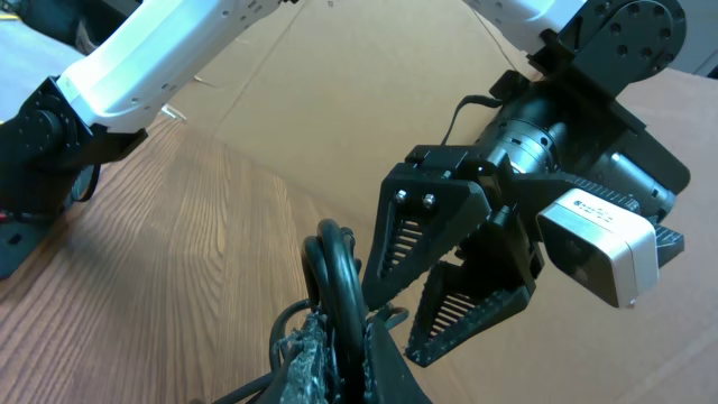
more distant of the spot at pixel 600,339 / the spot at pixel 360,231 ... the spot at pixel 360,231
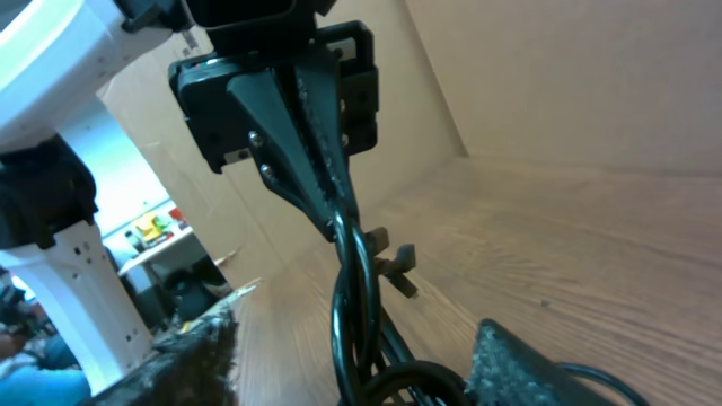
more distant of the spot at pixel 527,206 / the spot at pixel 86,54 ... the spot at pixel 527,206
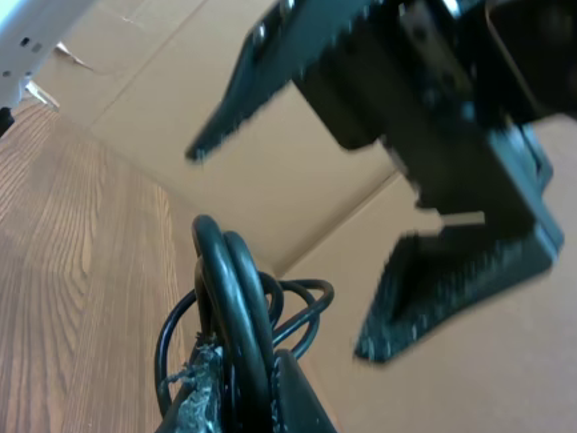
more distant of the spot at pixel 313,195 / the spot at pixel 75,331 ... the spot at pixel 313,195
